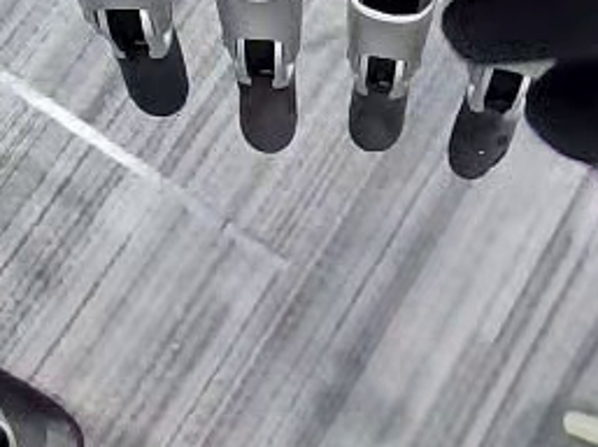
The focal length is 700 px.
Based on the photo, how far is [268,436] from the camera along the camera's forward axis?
0.575 m

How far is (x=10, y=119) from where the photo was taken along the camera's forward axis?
0.571 m

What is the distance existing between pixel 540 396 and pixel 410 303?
6.00 inches

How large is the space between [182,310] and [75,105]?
0.176 metres

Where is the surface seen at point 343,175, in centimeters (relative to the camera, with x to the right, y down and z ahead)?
(3.9, -4.1, 61.2)

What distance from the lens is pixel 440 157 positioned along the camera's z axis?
24.70 inches

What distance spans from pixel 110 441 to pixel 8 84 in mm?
276

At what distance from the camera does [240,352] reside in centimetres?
58.0

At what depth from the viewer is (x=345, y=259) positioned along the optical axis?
0.603 meters

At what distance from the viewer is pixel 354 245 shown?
0.606 m

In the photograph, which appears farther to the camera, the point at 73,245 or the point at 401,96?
the point at 73,245

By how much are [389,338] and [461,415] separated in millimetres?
96

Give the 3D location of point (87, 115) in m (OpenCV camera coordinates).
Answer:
(-0.158, -0.082, 0.581)

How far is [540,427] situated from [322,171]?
30.5 cm

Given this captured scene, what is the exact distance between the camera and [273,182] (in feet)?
1.970

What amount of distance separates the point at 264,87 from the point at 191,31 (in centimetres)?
45.0

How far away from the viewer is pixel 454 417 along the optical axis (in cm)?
60.1

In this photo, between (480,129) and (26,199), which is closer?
(480,129)

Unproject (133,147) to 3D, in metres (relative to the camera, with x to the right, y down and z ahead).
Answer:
(-0.125, -0.058, 0.585)

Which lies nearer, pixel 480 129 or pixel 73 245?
pixel 480 129

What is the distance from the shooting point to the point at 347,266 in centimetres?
60.2
